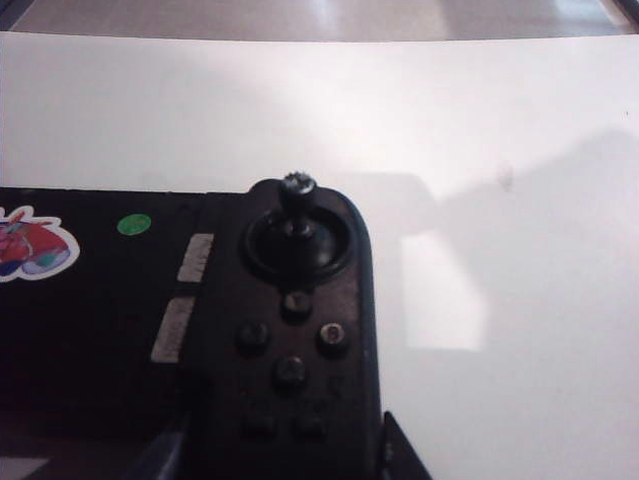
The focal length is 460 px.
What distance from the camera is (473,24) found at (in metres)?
0.304

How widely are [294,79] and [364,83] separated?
38 millimetres

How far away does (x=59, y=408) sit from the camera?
0.360 ft

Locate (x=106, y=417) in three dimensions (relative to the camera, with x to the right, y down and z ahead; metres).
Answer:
(-0.050, 0.042, 0.110)

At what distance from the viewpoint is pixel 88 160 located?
0.209 m

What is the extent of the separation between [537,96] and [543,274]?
117 mm

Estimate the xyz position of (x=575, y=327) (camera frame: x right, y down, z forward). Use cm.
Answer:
(8.9, 3.0, 16.0)

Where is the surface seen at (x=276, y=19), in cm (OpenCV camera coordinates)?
(-2.8, -14.4, 30.3)

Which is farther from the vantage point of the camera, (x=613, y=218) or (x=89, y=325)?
(x=613, y=218)

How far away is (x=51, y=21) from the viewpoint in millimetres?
294

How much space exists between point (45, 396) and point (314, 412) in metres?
0.067

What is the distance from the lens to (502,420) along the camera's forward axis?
14.0cm

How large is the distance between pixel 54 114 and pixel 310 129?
0.125m

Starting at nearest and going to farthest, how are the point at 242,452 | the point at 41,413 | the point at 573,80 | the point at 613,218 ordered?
the point at 242,452, the point at 41,413, the point at 613,218, the point at 573,80

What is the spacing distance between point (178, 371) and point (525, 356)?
4.40 inches

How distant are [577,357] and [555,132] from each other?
12.1 centimetres

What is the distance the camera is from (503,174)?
207 millimetres

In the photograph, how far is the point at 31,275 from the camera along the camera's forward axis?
13.6 centimetres

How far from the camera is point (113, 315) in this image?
0.126 meters

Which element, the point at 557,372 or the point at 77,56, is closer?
the point at 557,372

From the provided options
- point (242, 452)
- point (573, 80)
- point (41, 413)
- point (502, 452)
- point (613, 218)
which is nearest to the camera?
point (242, 452)

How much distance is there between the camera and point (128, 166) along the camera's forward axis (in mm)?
207

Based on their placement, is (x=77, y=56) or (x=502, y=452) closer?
(x=502, y=452)
